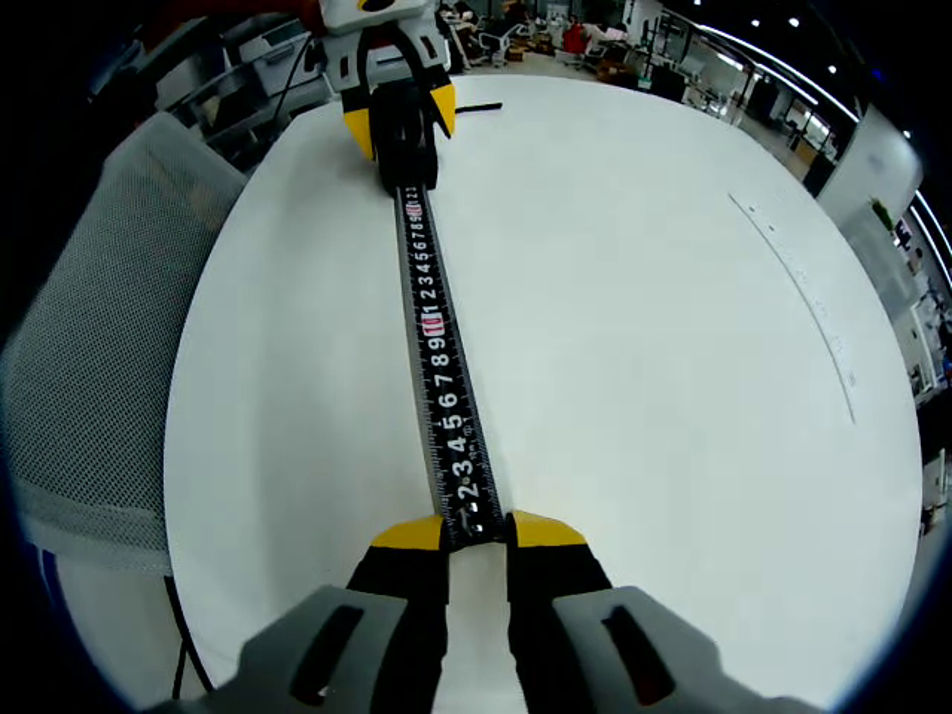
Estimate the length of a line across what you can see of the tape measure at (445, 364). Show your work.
Real size ~ 2.4 cm
Edges: (414, 372), (464, 360)
Size in pixels = sqrt((464 - 414)**2 + (372 - 360)**2) = 51 px
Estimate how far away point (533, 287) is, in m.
0.177
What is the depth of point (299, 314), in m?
0.171
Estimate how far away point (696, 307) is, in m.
0.175
